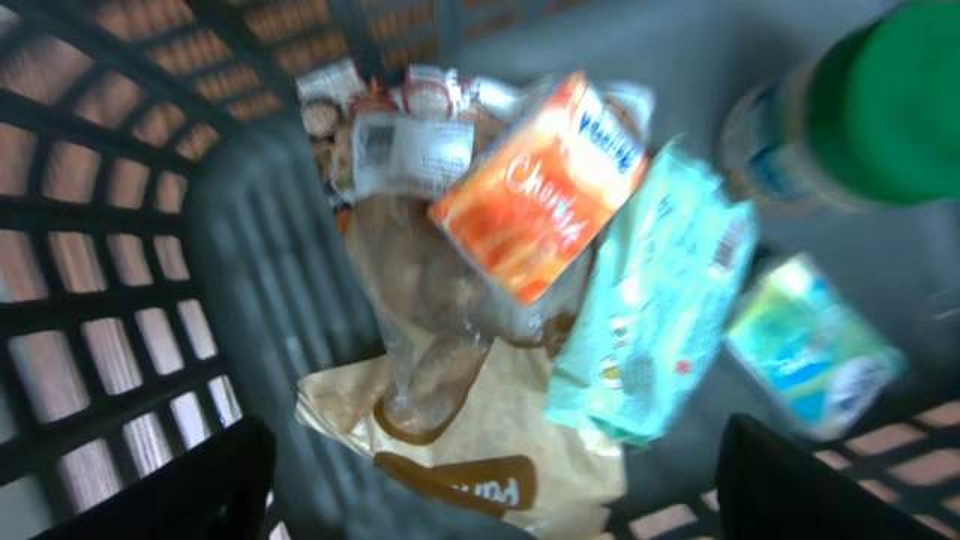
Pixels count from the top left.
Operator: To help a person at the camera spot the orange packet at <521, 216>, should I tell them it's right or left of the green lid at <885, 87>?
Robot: left
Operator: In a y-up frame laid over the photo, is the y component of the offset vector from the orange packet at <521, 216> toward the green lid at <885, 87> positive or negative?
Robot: positive
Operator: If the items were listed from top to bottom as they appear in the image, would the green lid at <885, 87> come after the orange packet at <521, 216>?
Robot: no
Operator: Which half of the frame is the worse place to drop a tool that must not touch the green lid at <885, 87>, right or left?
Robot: right
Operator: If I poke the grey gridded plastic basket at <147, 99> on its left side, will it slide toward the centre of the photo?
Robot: yes
